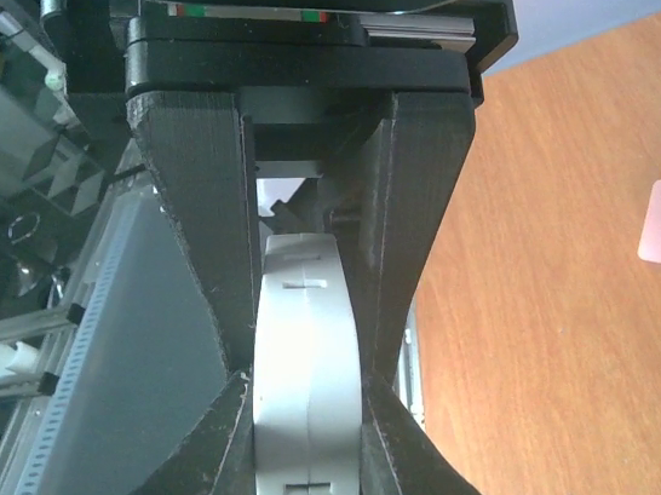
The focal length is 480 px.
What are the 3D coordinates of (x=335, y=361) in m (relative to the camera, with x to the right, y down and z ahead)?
(0.001, 0.017, 0.074)

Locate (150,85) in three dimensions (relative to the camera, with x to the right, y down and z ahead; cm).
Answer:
(-3.2, -2.9, 8.3)

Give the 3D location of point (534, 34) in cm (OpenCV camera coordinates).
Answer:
(27.1, -28.3, 63.1)

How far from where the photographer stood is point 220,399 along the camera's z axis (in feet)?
0.249

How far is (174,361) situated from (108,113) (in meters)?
0.539

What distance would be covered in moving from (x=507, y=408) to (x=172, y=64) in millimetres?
398

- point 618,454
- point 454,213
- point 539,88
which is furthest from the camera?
point 539,88

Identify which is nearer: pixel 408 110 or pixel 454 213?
pixel 408 110

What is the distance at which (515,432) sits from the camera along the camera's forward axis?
1.279ft

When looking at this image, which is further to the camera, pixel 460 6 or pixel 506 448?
pixel 506 448

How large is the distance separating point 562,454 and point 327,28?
0.381m

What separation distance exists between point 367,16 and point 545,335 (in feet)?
1.271

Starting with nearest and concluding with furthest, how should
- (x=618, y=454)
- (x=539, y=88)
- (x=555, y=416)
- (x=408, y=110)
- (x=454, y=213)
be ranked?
(x=408, y=110), (x=618, y=454), (x=555, y=416), (x=454, y=213), (x=539, y=88)

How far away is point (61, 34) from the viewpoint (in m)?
0.090

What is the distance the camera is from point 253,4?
0.086 metres

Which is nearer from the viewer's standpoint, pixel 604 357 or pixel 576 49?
pixel 604 357

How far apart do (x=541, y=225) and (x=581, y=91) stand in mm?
185

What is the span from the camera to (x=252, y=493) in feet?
0.276

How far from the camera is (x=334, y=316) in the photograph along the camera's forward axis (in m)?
0.083

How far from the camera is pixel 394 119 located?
0.096 meters

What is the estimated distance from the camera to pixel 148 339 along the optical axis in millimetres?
653

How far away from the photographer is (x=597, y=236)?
1.459ft

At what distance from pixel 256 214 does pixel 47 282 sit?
2837 millimetres
